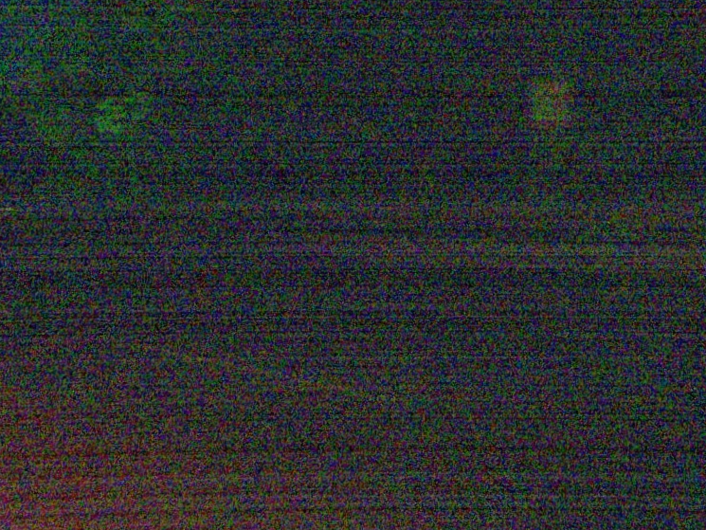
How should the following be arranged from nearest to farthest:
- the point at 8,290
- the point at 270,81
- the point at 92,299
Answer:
the point at 92,299 → the point at 8,290 → the point at 270,81

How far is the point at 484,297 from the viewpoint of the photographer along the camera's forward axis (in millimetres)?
11374

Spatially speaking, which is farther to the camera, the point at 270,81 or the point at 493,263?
the point at 270,81

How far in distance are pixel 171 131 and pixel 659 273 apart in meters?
45.8

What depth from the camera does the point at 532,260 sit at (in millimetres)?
11057

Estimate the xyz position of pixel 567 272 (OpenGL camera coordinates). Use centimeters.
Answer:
(255, -9, -1108)

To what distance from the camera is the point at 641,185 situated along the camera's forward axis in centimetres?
3228

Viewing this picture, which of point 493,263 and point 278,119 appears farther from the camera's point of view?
point 278,119

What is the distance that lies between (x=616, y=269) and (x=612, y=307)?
1.53 ft

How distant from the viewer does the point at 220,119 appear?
52196mm

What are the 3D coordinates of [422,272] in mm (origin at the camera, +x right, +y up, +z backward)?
(969, -99, -13055)

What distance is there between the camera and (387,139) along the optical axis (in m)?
41.6

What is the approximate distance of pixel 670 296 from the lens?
967 cm

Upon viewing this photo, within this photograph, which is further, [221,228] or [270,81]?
[270,81]

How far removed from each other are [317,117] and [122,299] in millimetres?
28782

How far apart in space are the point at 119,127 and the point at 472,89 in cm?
2420

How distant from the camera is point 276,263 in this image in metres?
15.3

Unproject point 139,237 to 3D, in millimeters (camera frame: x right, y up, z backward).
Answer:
(-3875, 515, -17940)

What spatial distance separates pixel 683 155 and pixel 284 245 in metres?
21.5

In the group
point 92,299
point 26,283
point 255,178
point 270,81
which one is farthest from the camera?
point 255,178

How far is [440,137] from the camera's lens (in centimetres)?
3873

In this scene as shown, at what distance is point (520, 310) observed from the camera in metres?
10.7

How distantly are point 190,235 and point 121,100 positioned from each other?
127 feet
